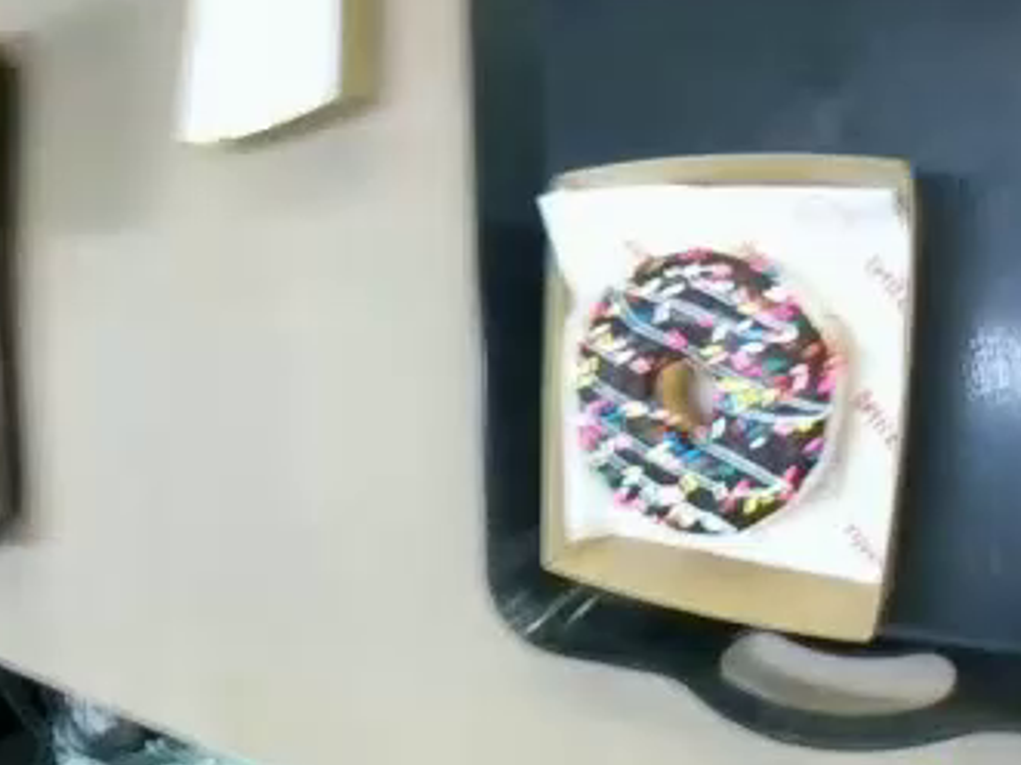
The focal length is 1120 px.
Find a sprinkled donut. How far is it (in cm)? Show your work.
Location: (704, 365)
Endpoints: (622, 285), (784, 503)
Span in pixels = sqrt((784 - 622)^2 + (503 - 285)^2) = 272 px
True span: about 8.9 cm
Distance from the camera = focal length * true span / span in pixels = 1120 * 8.9 / 272 = 36.6 cm
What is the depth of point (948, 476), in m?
0.340
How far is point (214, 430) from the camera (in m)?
0.605
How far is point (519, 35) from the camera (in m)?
0.422
